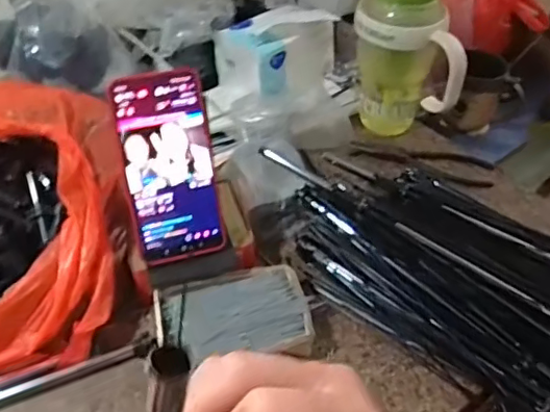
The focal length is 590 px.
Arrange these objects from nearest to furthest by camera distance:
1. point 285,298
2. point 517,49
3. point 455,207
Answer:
point 285,298, point 455,207, point 517,49

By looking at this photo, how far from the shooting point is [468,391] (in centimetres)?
50.9

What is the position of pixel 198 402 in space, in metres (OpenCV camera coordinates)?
(-0.025, 0.064, 0.197)

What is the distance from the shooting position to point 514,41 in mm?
917

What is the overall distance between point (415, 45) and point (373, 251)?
25.0cm

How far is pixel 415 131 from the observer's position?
0.806 m

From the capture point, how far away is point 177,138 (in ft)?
1.668

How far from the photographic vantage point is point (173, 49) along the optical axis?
0.749 m

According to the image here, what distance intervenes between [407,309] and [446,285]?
0.042 metres

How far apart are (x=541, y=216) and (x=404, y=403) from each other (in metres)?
0.317

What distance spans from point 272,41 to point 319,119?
0.391ft

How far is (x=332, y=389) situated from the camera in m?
0.202

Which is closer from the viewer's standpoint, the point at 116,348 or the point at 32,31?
the point at 116,348

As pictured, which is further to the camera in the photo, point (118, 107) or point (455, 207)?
point (455, 207)

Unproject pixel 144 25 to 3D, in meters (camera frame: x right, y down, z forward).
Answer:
(-0.177, -0.245, 0.787)

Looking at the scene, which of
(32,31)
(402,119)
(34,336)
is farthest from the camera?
(402,119)

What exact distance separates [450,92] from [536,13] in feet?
0.990

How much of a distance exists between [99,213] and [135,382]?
0.149 meters

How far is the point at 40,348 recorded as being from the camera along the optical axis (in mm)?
505

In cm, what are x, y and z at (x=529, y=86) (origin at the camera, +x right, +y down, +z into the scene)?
(42.1, -19.7, 94.8)

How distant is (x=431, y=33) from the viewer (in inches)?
25.59

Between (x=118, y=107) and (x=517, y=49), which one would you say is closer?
(x=118, y=107)

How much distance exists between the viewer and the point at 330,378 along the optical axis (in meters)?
0.209
